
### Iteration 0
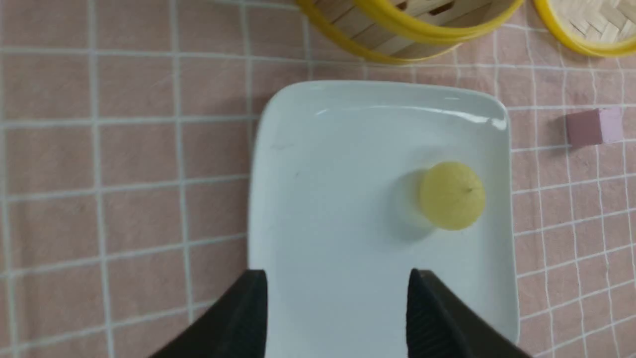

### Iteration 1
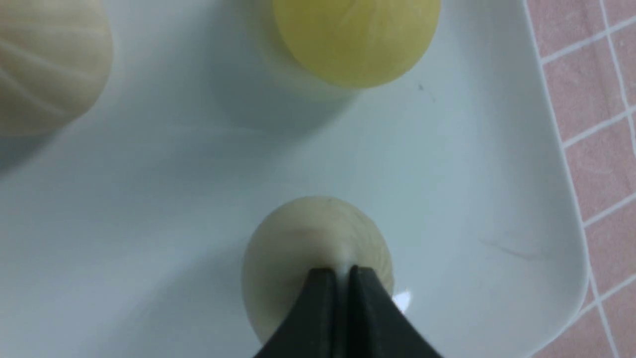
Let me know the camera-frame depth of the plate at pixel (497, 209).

Somewhere near 19.5 centimetres.

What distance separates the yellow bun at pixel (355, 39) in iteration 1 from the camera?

That's 13.4 centimetres.

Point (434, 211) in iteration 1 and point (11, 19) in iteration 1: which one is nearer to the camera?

The nearer one is point (11, 19) in iteration 1.

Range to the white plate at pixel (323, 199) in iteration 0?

33.0 centimetres, roughly.

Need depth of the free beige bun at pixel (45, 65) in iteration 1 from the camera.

The depth is 10.4 centimetres.

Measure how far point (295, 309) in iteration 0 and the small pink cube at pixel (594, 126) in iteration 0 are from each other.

Somewhere around 34.6 centimetres.

